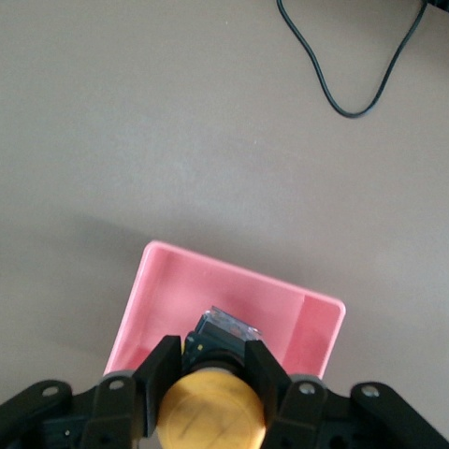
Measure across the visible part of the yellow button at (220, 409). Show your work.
True span ≈ 3.6 cm
Edges: (160, 409), (262, 409)
Apparent span = 262 − 160 = 102 px
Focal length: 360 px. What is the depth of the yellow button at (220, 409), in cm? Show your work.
Depth = focal length × true span / apparent span = 360 × 3.6 / 102 = 12.7 cm
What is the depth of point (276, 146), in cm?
31.5
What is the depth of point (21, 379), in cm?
30.5
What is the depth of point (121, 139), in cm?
30.4
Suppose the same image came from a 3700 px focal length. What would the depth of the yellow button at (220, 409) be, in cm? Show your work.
Depth = focal length × true span / apparent span = 3700 × 3.6 / 102 = 130.6 cm
